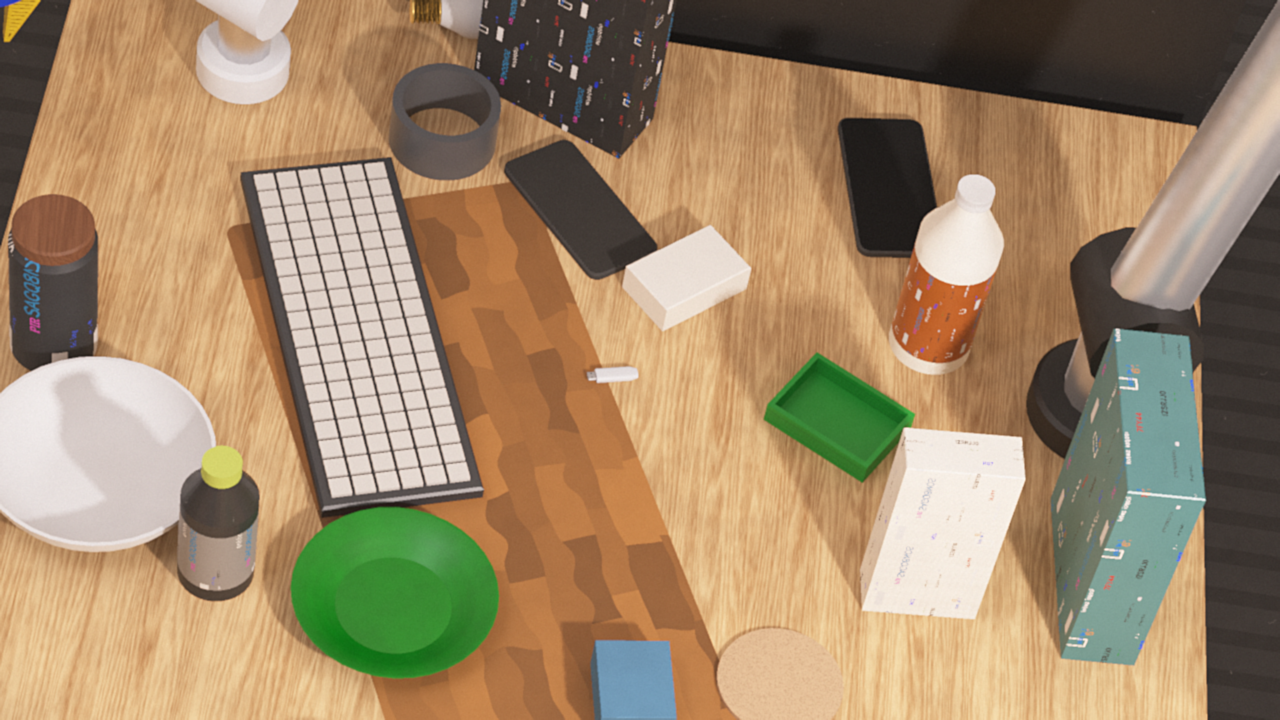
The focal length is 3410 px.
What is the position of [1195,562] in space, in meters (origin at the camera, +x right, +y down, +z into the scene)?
(0.449, 0.164, 2.756)

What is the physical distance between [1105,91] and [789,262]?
0.387m

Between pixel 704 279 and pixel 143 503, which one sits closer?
pixel 143 503

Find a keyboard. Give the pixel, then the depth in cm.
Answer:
(359, 337), 276.7 cm

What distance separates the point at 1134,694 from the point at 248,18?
0.920m

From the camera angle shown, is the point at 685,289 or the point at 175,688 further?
the point at 685,289

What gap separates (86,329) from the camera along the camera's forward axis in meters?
2.693

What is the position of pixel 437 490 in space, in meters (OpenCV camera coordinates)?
(-0.160, 0.103, 2.684)

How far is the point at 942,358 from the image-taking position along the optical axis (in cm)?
282.9

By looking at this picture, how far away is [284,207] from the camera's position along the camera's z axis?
2849 millimetres

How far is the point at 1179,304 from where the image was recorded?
2677 mm

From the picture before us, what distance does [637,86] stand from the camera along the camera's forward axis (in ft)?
9.495

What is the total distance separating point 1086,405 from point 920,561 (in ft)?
0.610

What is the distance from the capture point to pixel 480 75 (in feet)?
9.604

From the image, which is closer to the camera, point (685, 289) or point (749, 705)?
point (749, 705)

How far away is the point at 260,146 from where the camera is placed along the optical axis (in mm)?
2908

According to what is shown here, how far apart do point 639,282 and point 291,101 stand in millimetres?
359

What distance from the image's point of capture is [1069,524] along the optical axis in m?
2.695
